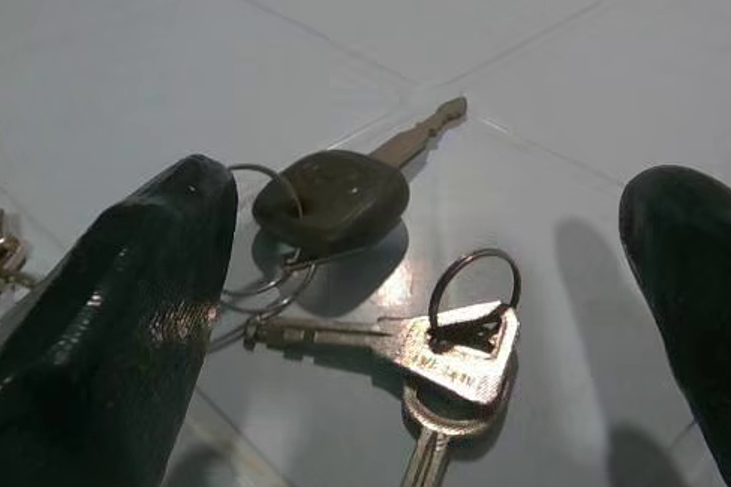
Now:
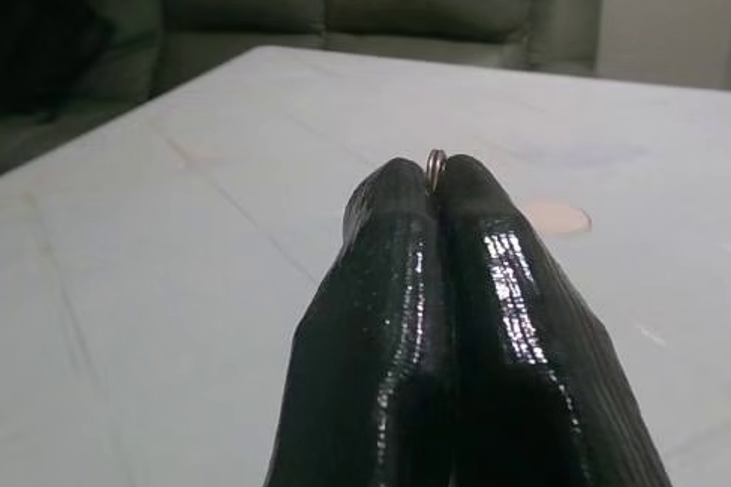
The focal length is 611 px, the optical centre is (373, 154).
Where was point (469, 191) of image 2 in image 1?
on the gripper
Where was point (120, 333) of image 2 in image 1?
out of view
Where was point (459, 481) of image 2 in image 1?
on the gripper
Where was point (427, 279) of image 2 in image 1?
on the gripper
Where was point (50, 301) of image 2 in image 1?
out of view
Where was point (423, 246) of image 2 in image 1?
on the gripper
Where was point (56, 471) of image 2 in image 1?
out of view
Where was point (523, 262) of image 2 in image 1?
on the gripper
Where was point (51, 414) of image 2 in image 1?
out of view
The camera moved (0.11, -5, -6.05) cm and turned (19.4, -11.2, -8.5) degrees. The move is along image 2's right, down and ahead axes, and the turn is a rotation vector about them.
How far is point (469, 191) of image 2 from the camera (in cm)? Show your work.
Same point in image 1: it moves with the camera, so can't triangulate
Estimated depth ≈ 8.3 cm
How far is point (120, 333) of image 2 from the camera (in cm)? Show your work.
Same point in image 1: out of view, so can't triangulate
Estimated depth ≈ 27.3 cm
